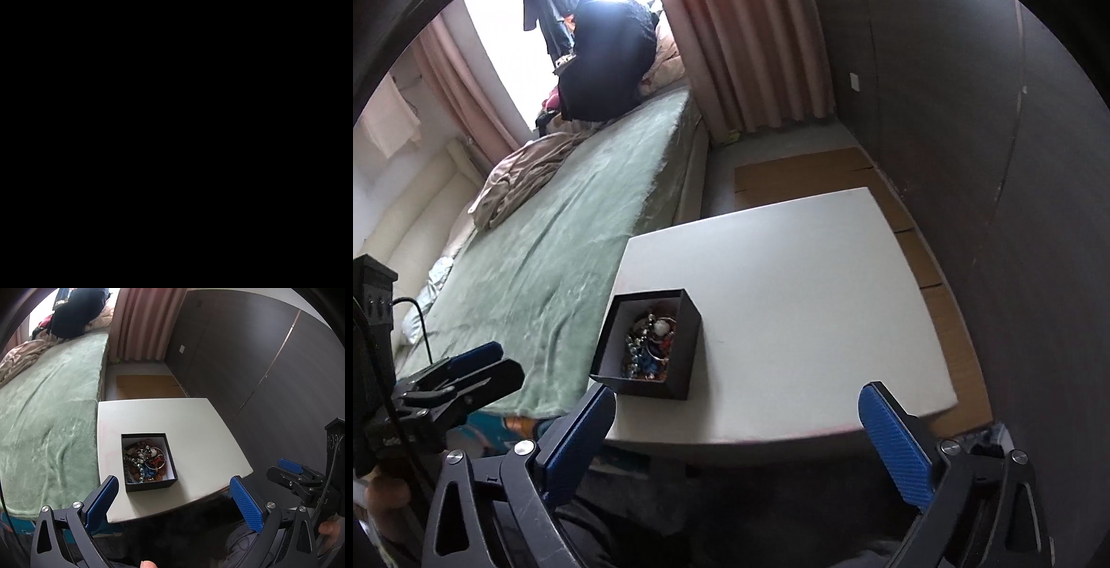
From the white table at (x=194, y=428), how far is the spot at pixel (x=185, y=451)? Around 102 millimeters.
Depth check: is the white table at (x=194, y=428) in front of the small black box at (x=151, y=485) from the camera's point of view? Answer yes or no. No.
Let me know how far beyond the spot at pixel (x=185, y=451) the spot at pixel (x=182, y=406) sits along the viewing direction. Around 112 millimeters.
